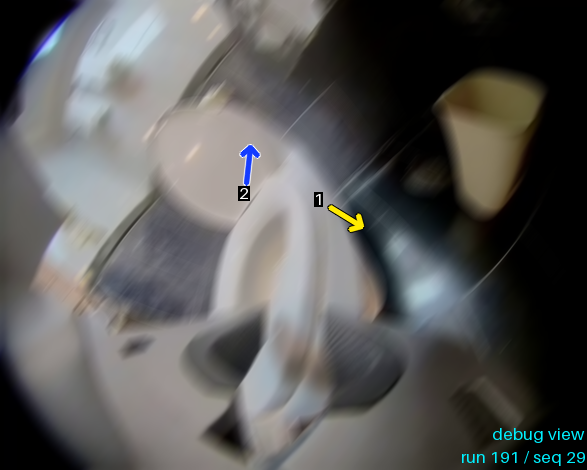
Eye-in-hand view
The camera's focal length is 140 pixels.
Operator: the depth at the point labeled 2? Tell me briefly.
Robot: The camera is 32.3 cm from the point labeled 2.
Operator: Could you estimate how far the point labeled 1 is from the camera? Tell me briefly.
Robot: About 54.8 cm from the camera.
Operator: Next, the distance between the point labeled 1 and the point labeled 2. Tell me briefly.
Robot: Roughly 49.6 cm in a straight line.
